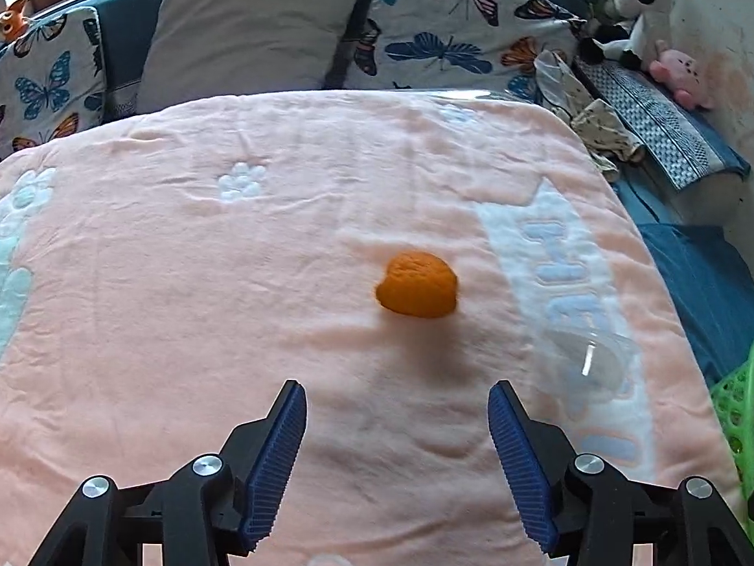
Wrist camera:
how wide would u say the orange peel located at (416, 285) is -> The orange peel located at (416, 285): about 2 in.
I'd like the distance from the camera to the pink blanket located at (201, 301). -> 9 in.
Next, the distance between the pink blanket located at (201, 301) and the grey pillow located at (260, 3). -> About 33 in.
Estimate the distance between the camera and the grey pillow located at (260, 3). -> Depth: 28 in.
